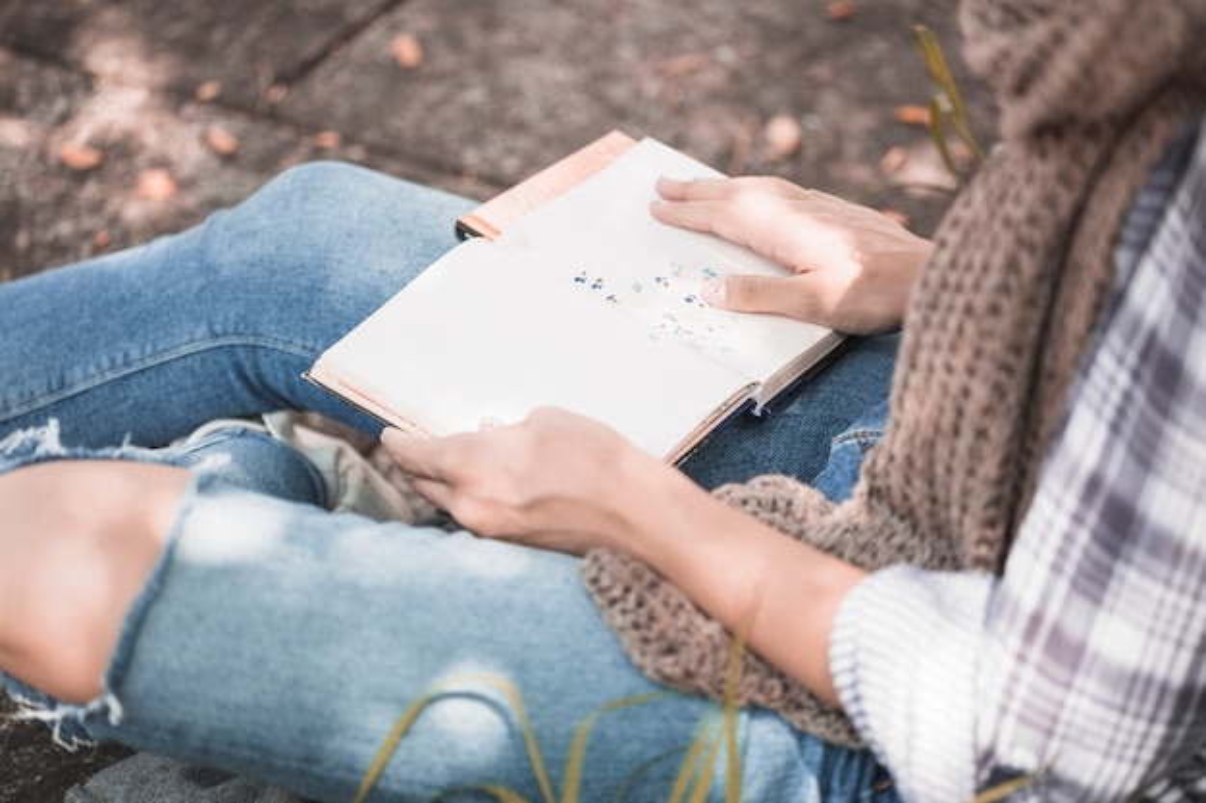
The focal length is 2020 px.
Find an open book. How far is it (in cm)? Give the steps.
Location: (576, 324)
Edges: (314, 362), (838, 336)
Apparent span = sqrt((838 - 314)^2 + (362 - 336)^2) = 525 px
Physical span: about 29.0 cm
Distance from the camera = focal length * physical span / apparent span = 2020 * 29.0 / 525 = 111.6 cm
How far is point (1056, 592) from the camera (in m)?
0.894
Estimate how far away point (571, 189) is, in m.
1.204
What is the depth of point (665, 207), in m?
1.196
